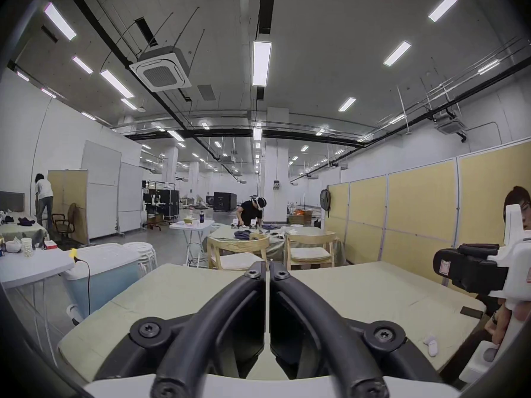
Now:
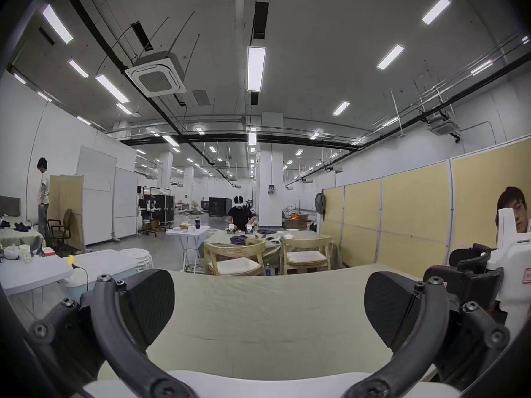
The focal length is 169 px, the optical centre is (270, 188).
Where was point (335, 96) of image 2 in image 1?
[341, 92]
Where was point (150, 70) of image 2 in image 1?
[155, 65]
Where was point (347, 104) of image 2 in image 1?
[353, 100]
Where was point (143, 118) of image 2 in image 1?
[148, 113]
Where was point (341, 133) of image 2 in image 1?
[347, 130]
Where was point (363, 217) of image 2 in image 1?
[368, 214]
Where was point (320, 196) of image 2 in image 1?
[325, 192]
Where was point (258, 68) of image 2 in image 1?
[264, 62]
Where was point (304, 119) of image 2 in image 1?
[310, 115]
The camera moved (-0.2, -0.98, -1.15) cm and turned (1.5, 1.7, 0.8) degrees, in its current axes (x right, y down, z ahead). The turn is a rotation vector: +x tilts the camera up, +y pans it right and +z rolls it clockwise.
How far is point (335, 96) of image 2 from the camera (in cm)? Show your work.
Match in image 1: (341, 92)
Lens distortion: too large to triangulate
Estimated depth ≈ 589.7 cm
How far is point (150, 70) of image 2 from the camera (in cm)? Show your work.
Match in image 1: (155, 65)
Lens distortion: too large to triangulate
Estimated depth ≈ 203.2 cm
